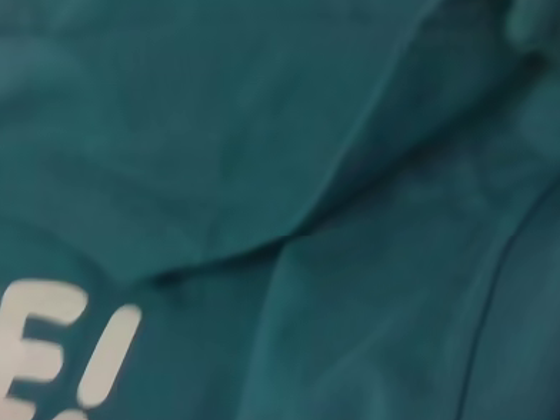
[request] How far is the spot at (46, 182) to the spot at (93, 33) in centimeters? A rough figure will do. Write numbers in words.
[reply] six centimetres
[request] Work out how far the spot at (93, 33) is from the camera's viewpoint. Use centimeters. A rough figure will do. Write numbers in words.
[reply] thirty-four centimetres
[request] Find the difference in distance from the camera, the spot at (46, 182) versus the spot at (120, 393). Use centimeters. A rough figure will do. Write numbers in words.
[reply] four centimetres
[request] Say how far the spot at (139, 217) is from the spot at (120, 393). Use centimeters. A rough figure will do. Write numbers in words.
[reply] six centimetres
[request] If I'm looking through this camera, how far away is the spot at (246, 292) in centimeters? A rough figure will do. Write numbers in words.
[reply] twenty-eight centimetres
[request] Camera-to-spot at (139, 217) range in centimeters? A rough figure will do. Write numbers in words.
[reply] thirty centimetres
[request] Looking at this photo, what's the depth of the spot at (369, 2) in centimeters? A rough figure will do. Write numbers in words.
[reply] thirty-one centimetres
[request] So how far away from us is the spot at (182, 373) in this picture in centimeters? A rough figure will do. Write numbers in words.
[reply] twenty-eight centimetres
